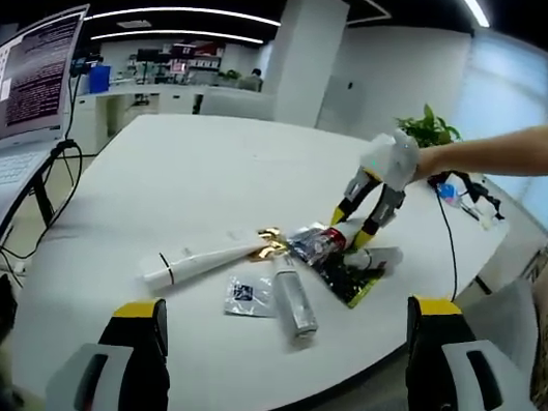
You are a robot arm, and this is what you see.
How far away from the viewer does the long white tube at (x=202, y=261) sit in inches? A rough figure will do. around 10 in
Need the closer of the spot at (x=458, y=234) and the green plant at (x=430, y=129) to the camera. the spot at (x=458, y=234)
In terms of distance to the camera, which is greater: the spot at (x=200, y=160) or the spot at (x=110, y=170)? the spot at (x=200, y=160)
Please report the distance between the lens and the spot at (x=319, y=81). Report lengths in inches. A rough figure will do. around 103 in
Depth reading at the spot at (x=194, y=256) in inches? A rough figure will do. around 10 in
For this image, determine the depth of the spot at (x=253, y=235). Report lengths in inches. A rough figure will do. around 13 in
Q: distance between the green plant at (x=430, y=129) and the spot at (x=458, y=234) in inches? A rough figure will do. around 23 in
